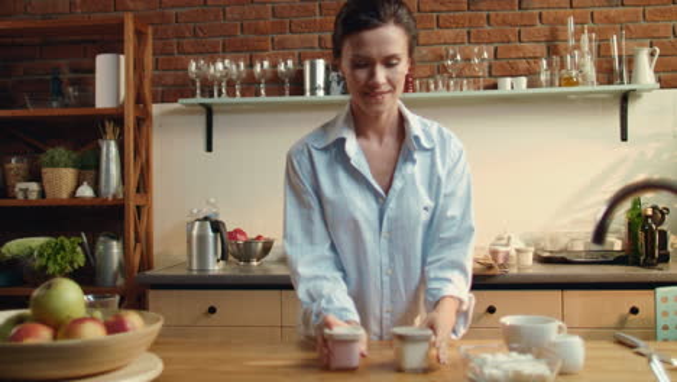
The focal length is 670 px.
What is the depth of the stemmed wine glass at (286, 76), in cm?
326.0
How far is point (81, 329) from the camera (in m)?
1.08
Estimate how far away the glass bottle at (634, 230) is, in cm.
287.9
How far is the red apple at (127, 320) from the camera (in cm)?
113.6
